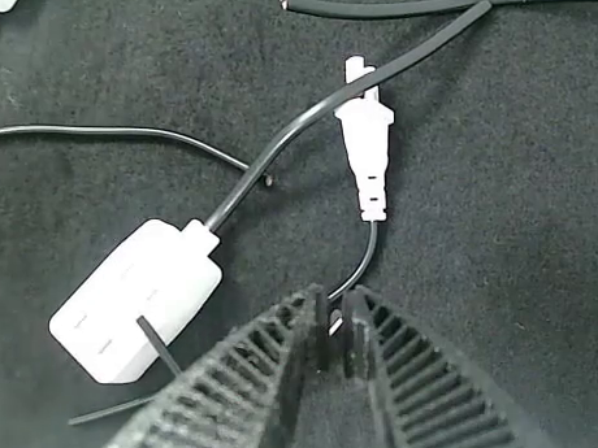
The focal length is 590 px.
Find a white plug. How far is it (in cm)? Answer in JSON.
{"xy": [160, 275], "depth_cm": 18.4}
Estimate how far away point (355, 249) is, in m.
0.196
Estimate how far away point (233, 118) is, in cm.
21.3
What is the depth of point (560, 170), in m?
0.192
